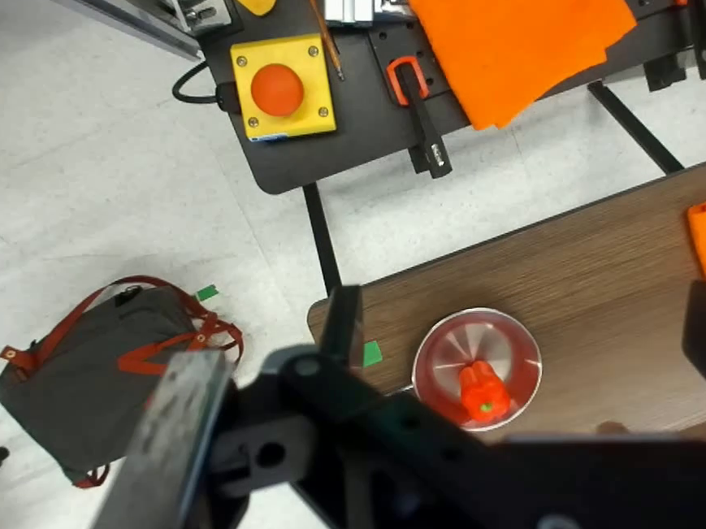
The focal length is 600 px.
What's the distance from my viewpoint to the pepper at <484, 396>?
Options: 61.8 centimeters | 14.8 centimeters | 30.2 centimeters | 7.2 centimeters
61.8 centimeters
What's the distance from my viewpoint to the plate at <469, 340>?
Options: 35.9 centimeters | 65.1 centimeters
65.1 centimeters
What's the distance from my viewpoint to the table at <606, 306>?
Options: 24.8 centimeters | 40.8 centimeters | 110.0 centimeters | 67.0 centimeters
67.0 centimeters
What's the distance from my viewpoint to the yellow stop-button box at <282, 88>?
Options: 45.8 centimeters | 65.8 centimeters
45.8 centimeters
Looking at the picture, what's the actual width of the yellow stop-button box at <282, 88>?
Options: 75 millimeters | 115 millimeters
75 millimeters
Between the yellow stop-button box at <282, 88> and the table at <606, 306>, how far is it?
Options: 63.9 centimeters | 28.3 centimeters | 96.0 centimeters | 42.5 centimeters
42.5 centimeters
